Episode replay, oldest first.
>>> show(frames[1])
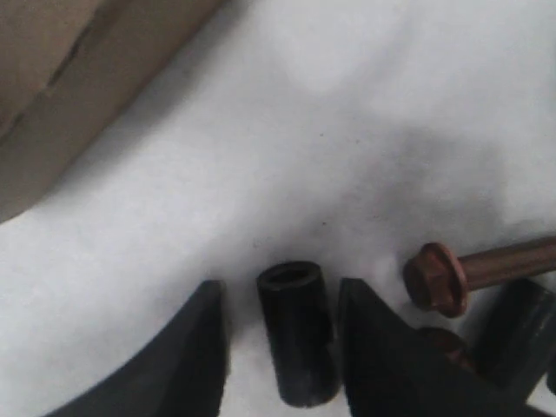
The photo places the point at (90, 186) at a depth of 11.2 cm.
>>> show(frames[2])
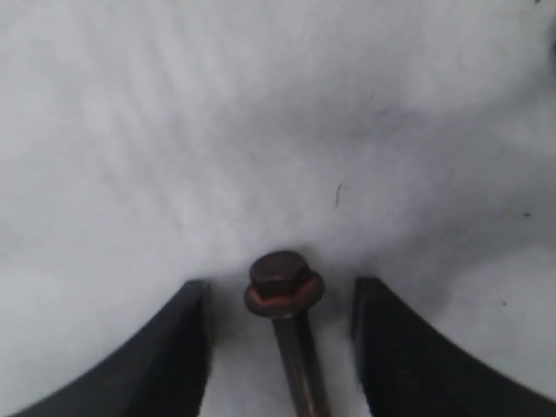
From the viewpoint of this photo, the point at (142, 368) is 7.4 cm away.
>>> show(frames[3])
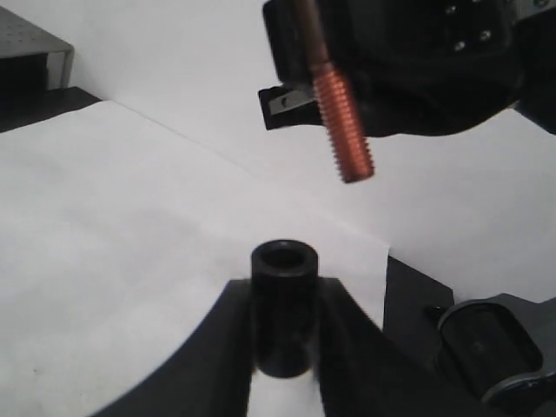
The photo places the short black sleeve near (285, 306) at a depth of 10.2 cm.
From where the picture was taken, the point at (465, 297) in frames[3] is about 73.2 cm away.
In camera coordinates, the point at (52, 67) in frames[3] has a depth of 73.5 cm.
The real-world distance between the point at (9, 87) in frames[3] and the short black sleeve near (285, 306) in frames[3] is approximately 74.3 cm.
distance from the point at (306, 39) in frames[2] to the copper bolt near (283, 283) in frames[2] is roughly 5.7 cm
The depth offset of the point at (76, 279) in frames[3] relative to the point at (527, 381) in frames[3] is 8.6 cm.
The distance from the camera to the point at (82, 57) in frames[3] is 75.1 cm.
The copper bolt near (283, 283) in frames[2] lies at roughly 10.0 cm from the camera.
